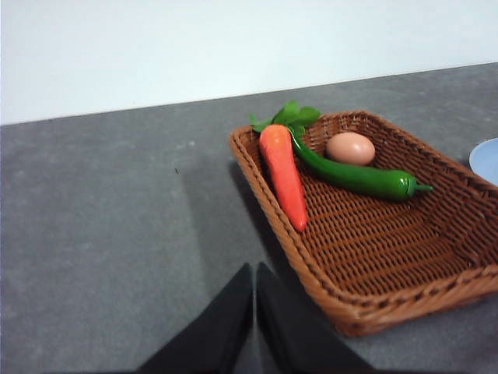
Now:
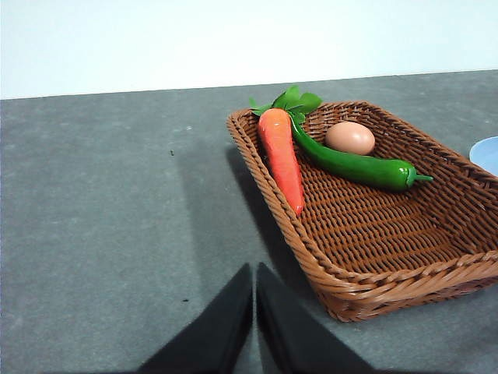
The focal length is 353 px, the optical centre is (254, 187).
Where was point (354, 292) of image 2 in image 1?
[358, 315]
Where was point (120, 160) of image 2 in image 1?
[127, 181]
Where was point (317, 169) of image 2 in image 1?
[319, 181]
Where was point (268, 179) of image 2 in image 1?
[270, 200]
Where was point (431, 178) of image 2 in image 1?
[431, 187]
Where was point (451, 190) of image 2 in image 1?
[451, 199]
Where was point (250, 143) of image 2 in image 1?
[252, 163]
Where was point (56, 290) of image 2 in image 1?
[73, 318]
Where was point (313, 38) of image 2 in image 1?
[309, 44]
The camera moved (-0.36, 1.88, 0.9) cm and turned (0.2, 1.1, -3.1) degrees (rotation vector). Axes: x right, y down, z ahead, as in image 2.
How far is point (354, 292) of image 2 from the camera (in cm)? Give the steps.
Match in image 1: (358, 315)
Lens distortion: small
With the camera's turn undone = (358, 315) rotated by (-0.2, -1.1, 3.1) degrees = (344, 321)
Parallax in y = 321 - 292 = 29 px
Pixels from centre = 321 - 187 = 134 px
Depth = (focal length · move down - pixels from centre · move ahead) / parallax = (353 · 1.88 - 134 · 0.9) / 29 = (663.64 - 120.6) / 29 = 543.04 / 29 = 18.7 cm
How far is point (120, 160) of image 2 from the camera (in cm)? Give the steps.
Match in image 1: (127, 181)
Lens distortion: small
With the camera's turn undone = (127, 181) rotated by (-0.2, -1.1, 3.1) degrees = (120, 175)
Parallax in y = 175 - 160 = 15 px
Pixels from centre = 175 - 187 = -12 px
Depth = (focal length · move down - pixels from centre · move ahead) / parallax = (353 · 1.88 - (-12) · 0.9) / 15 = (663.64 - (-10.8)) / 15 = 674.44 / 15 = 45.0 cm
